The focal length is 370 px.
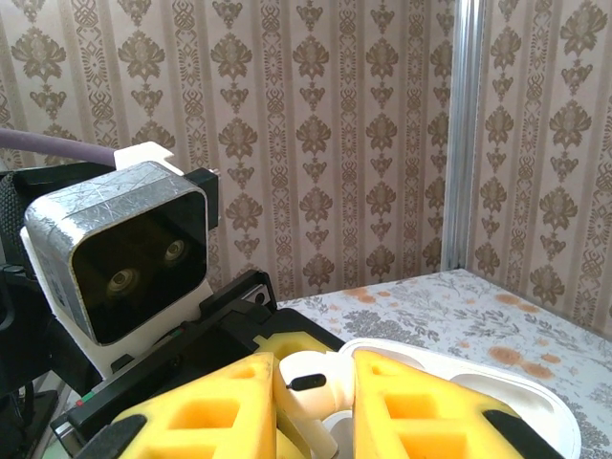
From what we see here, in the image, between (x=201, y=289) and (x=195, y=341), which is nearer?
(x=195, y=341)

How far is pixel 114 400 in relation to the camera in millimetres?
116

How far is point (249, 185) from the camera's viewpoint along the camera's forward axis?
0.69m

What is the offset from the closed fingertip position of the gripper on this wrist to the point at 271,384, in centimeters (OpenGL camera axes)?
(-0.9, 0.4, 1.8)

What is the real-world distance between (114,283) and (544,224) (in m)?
0.71

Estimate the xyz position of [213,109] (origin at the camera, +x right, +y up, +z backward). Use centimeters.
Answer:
(-16.4, 20.6, -64.1)

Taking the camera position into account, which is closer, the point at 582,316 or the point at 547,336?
the point at 547,336

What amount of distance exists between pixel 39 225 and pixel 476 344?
1.810 ft

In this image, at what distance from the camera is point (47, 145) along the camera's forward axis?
143 millimetres

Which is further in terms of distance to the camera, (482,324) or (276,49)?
(276,49)

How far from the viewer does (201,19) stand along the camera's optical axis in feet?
1.98

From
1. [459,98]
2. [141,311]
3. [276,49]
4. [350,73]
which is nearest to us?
[141,311]

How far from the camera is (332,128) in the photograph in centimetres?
71.3

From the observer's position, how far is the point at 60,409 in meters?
0.43

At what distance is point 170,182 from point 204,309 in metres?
0.07

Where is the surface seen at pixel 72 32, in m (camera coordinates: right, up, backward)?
(-0.357, 0.297, -0.556)

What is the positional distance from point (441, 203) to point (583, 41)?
0.37 meters

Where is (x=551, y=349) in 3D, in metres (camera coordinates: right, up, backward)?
(0.330, -0.164, -0.503)

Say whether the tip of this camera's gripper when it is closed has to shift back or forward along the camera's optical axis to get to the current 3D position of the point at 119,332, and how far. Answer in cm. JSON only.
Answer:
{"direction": "forward", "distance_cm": 1.9}

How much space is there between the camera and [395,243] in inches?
32.15

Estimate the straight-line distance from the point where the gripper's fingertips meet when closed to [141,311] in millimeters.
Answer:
59

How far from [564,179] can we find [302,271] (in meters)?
0.49

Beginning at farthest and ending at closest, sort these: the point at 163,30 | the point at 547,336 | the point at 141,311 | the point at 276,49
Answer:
the point at 276,49
the point at 163,30
the point at 547,336
the point at 141,311

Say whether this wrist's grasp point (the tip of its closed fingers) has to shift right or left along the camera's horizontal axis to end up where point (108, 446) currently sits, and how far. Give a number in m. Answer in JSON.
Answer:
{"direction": "left", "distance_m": 0.032}

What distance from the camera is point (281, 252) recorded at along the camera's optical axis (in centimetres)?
74.1

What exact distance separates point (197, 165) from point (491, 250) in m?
0.60

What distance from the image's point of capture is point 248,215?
27.68 inches
